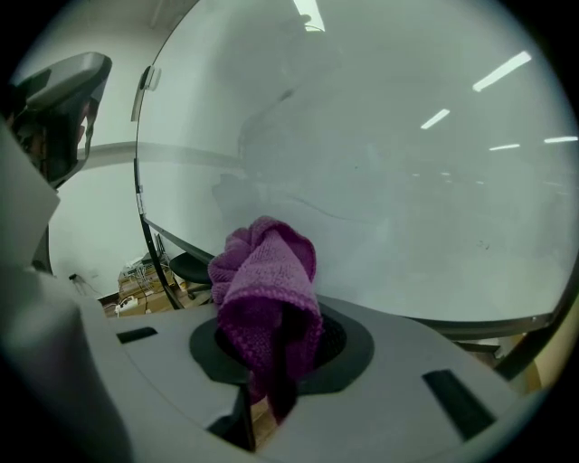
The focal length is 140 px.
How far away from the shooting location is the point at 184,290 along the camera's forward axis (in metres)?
1.089

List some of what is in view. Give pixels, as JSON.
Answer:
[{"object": "purple knitted cloth", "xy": [264, 280]}]

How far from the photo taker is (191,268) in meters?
0.782

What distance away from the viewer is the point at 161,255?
103.8 cm

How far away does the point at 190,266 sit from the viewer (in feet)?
2.624

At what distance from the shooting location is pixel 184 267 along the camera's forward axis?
0.791m
